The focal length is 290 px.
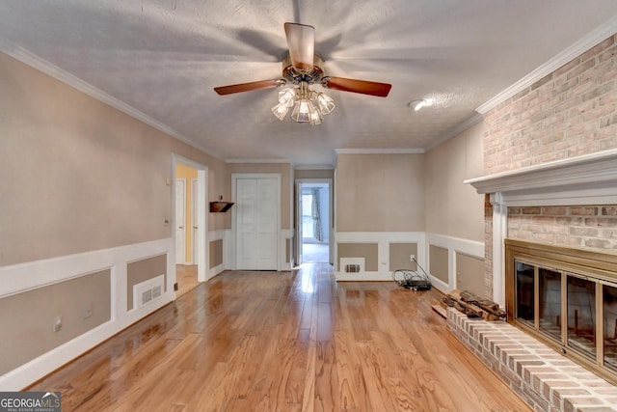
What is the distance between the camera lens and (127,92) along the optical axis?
2627mm

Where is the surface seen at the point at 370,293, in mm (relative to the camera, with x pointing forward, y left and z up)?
(4289, -925, -1305)

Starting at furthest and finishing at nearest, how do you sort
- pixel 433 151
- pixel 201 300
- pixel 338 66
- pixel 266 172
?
pixel 266 172 > pixel 433 151 > pixel 201 300 > pixel 338 66

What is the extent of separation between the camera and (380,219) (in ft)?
16.6

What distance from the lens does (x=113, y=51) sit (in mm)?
1968

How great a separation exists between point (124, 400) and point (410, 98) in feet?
10.8

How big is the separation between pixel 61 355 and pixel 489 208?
4035mm

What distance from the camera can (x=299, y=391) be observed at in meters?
1.98

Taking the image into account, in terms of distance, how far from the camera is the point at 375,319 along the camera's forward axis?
3246 millimetres

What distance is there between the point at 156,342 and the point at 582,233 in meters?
3.51

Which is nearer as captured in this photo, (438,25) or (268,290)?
(438,25)

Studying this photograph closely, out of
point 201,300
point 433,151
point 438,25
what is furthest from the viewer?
point 433,151

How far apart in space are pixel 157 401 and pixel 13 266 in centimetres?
132

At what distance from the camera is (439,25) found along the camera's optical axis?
5.57 ft

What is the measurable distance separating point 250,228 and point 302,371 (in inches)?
161

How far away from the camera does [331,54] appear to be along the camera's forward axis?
1995 millimetres

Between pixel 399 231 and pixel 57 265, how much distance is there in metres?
4.52

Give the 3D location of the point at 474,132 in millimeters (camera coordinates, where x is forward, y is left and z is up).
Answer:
(3416, -1971, 868)

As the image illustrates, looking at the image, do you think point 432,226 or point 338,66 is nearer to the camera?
point 338,66

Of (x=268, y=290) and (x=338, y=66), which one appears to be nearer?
(x=338, y=66)

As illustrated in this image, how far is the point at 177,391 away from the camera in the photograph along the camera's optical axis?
6.47 ft

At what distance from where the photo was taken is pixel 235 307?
368 cm

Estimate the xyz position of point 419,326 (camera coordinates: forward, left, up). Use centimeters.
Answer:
(305, -118, -128)
